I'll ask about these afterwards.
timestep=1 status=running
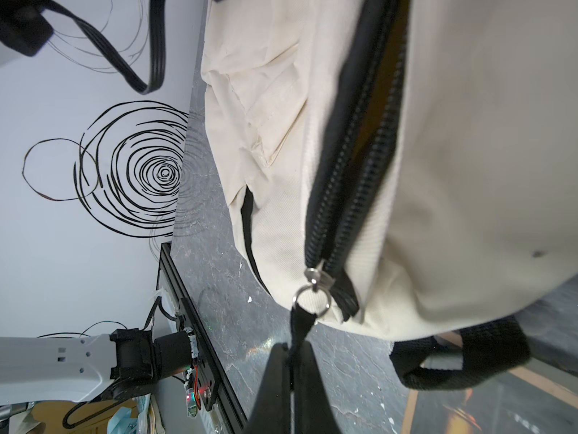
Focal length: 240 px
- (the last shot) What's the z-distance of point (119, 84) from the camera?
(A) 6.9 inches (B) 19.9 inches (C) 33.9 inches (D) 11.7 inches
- (B) 19.9 inches
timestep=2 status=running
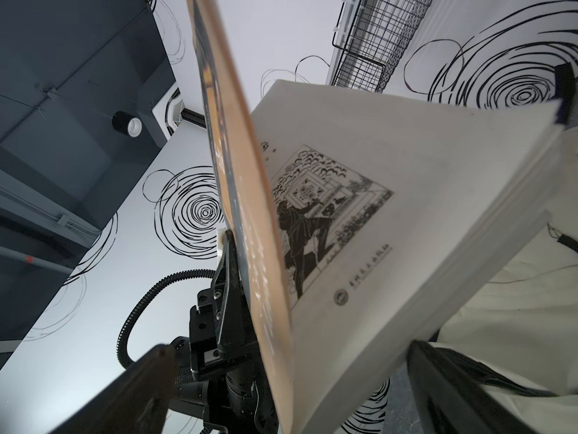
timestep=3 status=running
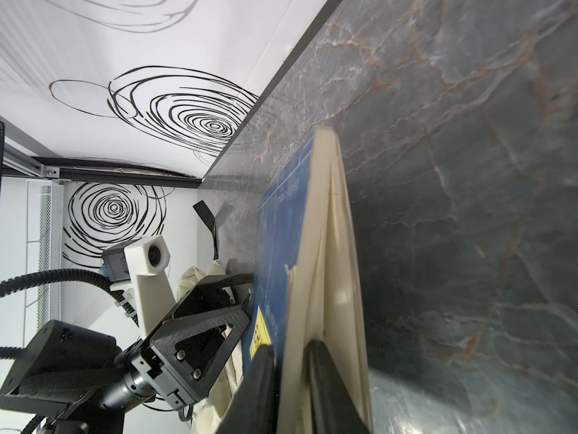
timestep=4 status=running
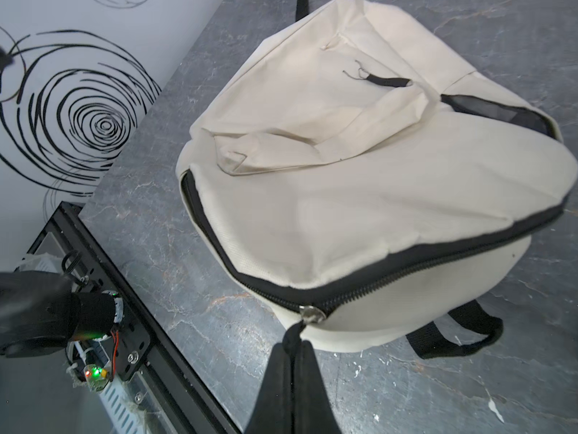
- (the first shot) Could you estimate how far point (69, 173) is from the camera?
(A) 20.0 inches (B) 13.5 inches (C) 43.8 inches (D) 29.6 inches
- (A) 20.0 inches
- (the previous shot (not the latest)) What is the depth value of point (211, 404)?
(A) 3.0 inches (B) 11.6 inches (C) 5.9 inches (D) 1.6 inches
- (B) 11.6 inches
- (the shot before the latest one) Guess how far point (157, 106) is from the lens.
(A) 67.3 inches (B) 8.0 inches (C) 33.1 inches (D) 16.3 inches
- (D) 16.3 inches
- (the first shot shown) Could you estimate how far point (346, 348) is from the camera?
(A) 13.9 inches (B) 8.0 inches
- (B) 8.0 inches
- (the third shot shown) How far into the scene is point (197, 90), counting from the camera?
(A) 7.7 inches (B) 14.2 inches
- (B) 14.2 inches
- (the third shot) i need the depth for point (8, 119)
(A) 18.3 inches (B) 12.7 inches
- (A) 18.3 inches
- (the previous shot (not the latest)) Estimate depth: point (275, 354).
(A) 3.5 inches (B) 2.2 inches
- (A) 3.5 inches
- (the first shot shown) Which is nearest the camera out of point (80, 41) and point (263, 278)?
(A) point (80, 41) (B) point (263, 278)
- (B) point (263, 278)
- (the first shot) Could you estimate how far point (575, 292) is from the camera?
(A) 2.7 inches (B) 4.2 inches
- (B) 4.2 inches
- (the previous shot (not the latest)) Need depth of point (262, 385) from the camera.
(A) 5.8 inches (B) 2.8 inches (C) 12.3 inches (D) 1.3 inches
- (B) 2.8 inches
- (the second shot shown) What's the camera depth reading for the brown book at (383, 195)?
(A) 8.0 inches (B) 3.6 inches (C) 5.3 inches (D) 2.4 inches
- (B) 3.6 inches
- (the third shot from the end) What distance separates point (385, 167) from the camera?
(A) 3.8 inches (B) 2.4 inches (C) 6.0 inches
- (A) 3.8 inches
